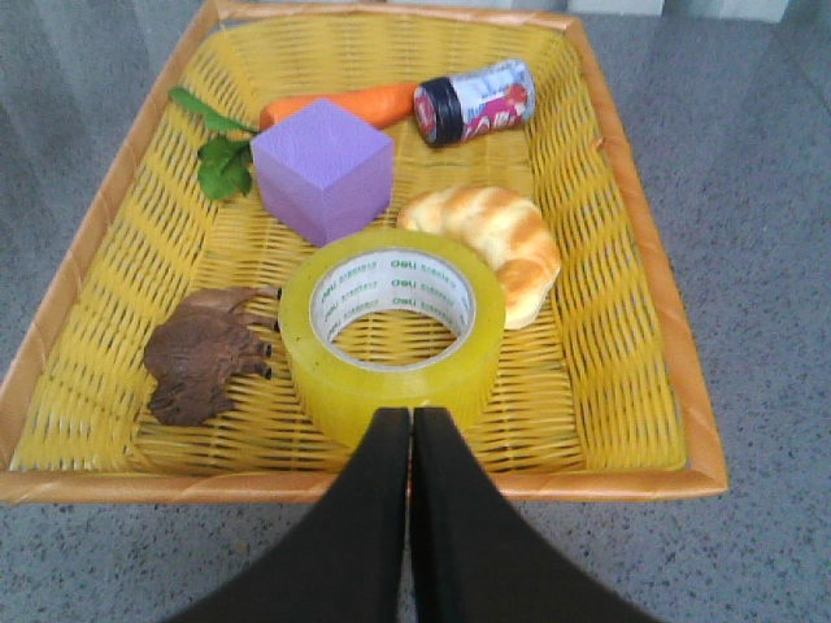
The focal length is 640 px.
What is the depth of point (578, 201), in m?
0.391
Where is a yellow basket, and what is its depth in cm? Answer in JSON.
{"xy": [657, 323], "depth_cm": 29.5}
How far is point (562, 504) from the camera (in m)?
0.302
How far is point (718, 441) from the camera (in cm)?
24.9
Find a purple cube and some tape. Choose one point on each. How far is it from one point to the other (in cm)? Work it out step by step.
Purple cube: at (321, 168), depth ≈ 36.3 cm
Tape: at (395, 331), depth ≈ 35.8 cm
Offset across the image ≈ 10.2 cm
Depth offset = 36.3 − 35.8 = 0.5 cm
Total distance = √(offset across the image² + depth offset²) = √(10.2² + 0.5²) = 10.2 cm
